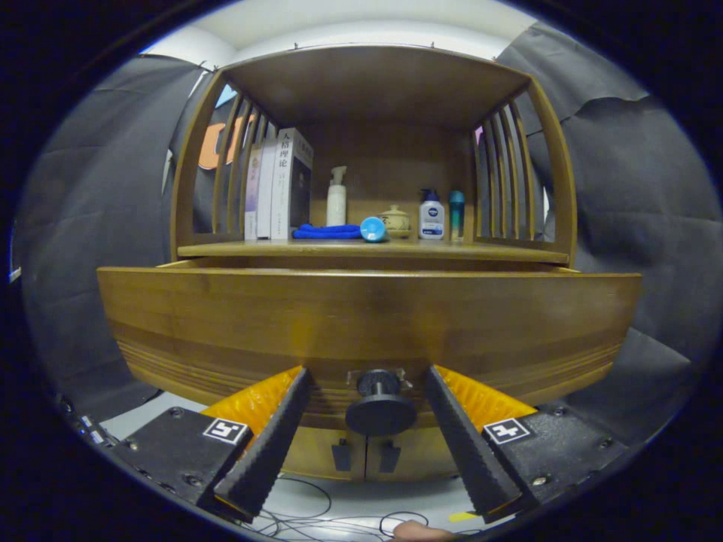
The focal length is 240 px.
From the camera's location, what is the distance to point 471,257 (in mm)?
240

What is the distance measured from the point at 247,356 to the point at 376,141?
0.60 m

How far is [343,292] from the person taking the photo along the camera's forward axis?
131 mm

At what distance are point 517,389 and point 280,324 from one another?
0.19 metres

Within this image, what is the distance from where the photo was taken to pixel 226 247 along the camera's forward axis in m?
0.26

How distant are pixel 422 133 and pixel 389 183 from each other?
0.20 m

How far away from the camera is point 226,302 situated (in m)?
0.14

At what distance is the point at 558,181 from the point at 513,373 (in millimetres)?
311

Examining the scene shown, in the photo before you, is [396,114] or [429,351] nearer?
[429,351]

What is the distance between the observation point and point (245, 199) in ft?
1.40

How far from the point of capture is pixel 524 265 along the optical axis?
0.25 m

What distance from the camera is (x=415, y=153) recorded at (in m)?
0.54

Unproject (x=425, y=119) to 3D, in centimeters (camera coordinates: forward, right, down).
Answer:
(48.3, 15.6, -44.5)

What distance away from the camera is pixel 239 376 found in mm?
147

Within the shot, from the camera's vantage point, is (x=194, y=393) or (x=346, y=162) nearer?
(x=194, y=393)

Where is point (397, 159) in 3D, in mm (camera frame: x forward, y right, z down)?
(543, 86, -320)

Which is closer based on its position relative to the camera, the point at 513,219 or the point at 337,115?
the point at 513,219
